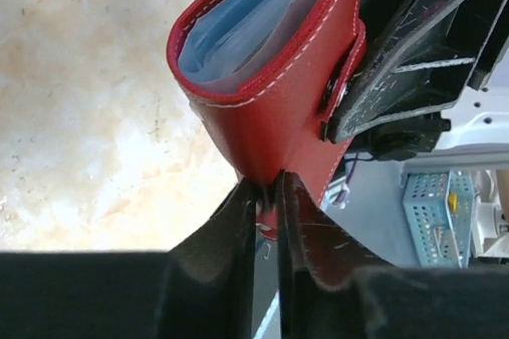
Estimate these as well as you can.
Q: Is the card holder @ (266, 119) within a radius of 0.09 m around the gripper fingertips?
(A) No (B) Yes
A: B
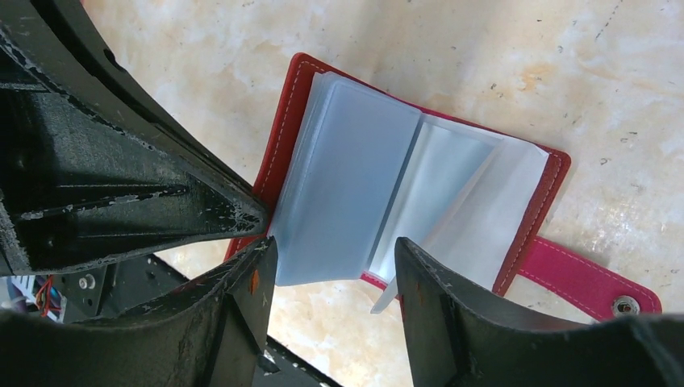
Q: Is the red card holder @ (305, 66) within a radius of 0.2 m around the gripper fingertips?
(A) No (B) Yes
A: B
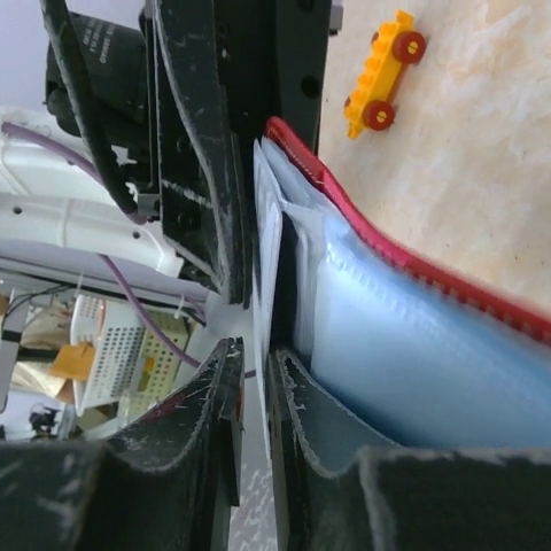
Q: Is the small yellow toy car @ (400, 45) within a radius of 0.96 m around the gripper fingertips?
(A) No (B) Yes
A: B
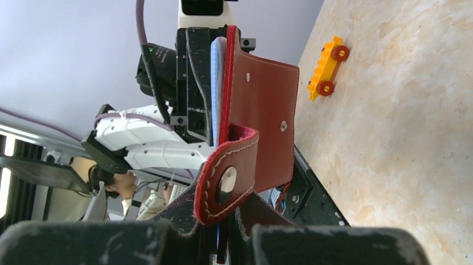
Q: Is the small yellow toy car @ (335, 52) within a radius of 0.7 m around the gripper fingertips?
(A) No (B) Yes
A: B
